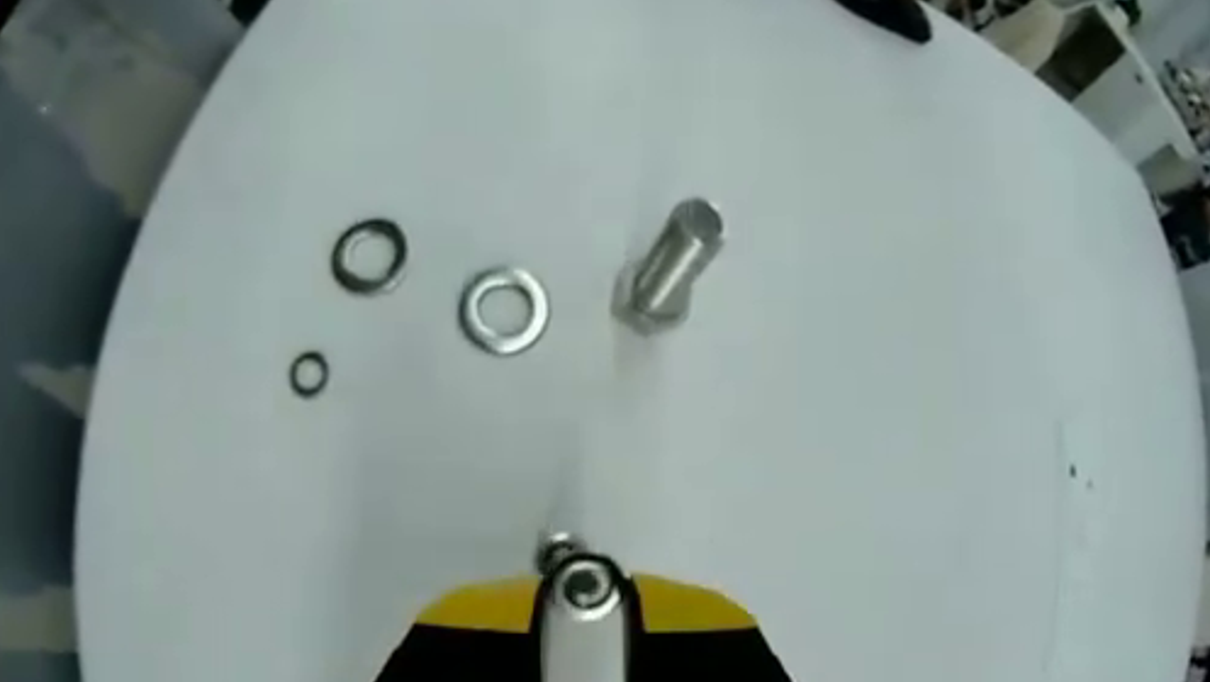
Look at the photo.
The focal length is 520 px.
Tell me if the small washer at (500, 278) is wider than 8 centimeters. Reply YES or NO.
NO
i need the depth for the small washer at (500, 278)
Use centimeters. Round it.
21 centimeters
